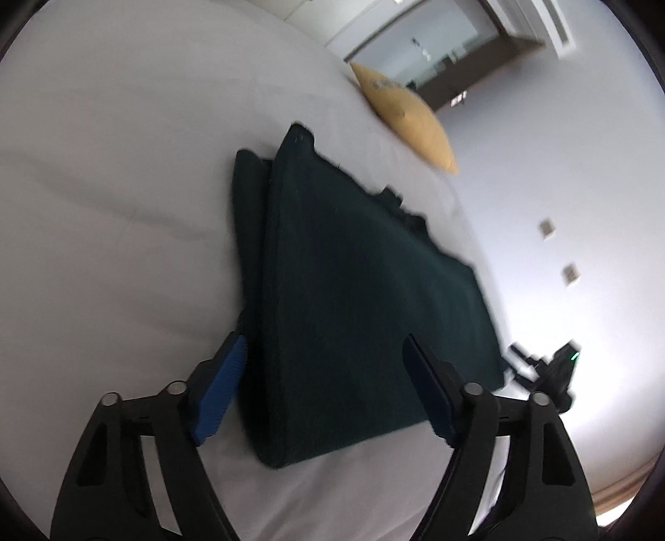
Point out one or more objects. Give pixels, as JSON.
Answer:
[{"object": "dark green garment", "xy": [358, 300]}, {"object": "white bed", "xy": [125, 208]}]

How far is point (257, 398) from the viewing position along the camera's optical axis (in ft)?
0.38

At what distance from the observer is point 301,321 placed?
0.14m

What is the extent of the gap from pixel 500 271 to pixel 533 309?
1.327ft

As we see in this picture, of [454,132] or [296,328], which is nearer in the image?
[296,328]

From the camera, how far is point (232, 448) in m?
0.10

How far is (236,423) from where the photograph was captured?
10.8 cm

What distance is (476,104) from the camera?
185.9 centimetres

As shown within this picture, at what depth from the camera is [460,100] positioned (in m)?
1.91

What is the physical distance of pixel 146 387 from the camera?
8.8 centimetres

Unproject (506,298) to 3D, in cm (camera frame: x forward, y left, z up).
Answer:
(155.4, -136.0, -19.3)

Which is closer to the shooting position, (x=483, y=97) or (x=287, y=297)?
(x=287, y=297)

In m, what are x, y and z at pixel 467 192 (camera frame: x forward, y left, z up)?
(1.977, -1.295, 0.723)

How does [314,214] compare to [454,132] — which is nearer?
[314,214]

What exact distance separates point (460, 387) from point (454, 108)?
300.1 cm

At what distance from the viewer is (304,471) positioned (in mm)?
115

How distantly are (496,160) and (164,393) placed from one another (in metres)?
2.53

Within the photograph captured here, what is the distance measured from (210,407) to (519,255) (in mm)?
2101
